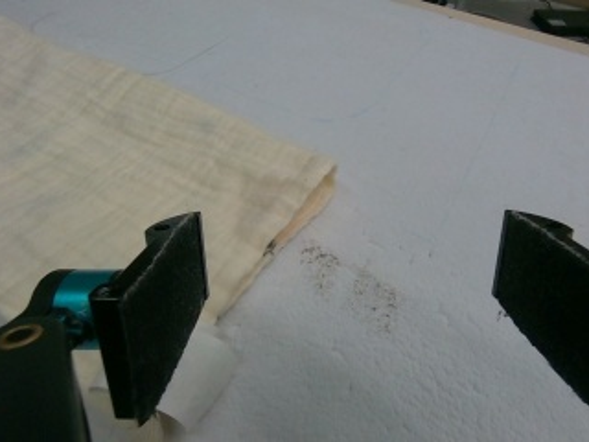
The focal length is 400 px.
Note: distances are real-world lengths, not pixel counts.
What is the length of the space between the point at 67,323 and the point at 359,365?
10.5cm

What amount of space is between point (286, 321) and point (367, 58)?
221 mm

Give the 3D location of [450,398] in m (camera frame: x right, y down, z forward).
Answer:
(0.056, 0.063, 0.140)

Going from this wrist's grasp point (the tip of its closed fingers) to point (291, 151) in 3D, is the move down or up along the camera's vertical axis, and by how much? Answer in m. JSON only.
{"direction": "up", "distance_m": 0.043}

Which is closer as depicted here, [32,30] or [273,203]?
[273,203]

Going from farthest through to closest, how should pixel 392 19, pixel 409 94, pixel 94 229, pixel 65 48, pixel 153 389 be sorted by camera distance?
pixel 392 19, pixel 65 48, pixel 409 94, pixel 94 229, pixel 153 389

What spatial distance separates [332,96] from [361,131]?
1.57 inches

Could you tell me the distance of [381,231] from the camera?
19.0 cm

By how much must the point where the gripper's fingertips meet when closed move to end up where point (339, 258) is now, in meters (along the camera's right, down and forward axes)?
(0.007, 0.011, 0.067)

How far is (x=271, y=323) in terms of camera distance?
0.16 meters

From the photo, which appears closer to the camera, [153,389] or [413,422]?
[153,389]

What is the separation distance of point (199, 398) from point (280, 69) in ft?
0.74

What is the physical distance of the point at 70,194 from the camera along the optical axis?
0.20m

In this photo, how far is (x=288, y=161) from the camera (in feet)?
0.70

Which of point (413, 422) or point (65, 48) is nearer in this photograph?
point (413, 422)

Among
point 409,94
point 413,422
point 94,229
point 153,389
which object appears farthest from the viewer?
point 409,94

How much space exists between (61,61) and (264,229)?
205 mm

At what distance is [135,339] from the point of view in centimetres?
6.9

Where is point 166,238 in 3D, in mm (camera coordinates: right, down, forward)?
(-27, 4, 86)

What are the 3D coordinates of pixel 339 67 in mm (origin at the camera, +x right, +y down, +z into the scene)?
(33, -111, 288)

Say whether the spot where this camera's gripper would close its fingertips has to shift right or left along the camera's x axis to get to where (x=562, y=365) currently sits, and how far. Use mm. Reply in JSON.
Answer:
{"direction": "right", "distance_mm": 39}

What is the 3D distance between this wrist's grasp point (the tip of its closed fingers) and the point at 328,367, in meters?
0.06

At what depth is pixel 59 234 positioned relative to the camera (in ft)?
0.61

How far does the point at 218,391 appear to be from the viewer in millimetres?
141

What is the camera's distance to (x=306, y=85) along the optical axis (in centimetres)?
27.1

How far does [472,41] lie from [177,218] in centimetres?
31.8

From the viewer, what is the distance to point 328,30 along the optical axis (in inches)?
12.85
